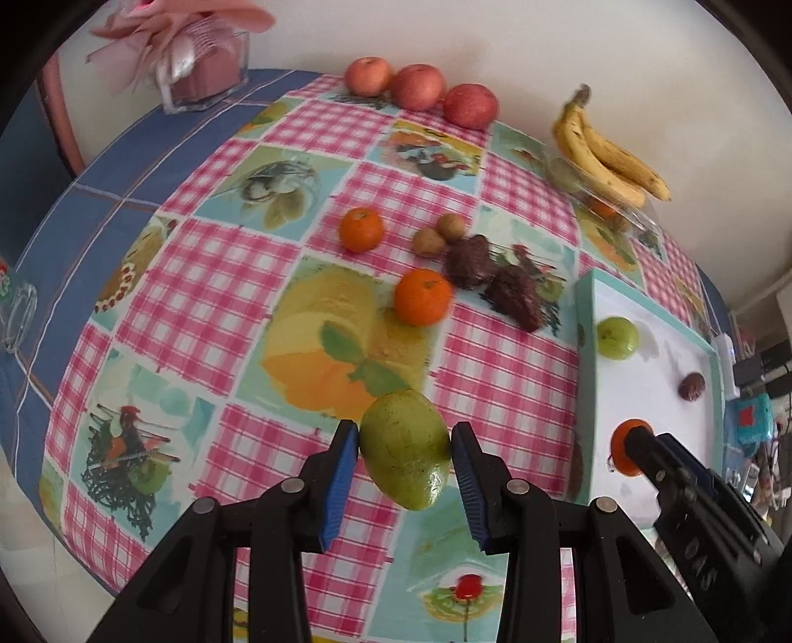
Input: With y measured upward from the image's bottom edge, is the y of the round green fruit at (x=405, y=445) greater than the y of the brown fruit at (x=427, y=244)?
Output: no
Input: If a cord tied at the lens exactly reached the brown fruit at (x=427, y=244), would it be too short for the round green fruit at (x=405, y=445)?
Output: no
